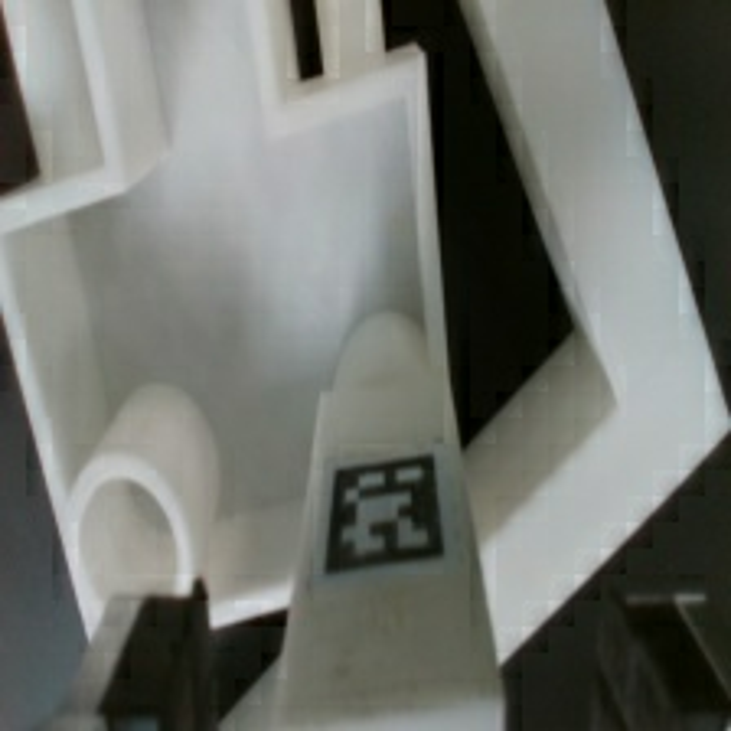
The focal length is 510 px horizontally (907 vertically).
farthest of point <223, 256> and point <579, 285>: Point <223, 256>
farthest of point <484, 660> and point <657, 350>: Point <657, 350>
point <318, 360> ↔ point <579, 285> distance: 7 cm
